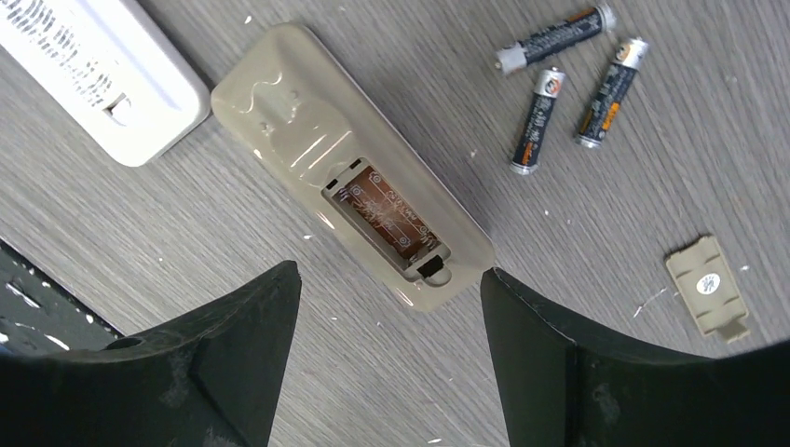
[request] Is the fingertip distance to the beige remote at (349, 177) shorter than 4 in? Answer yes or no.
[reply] yes
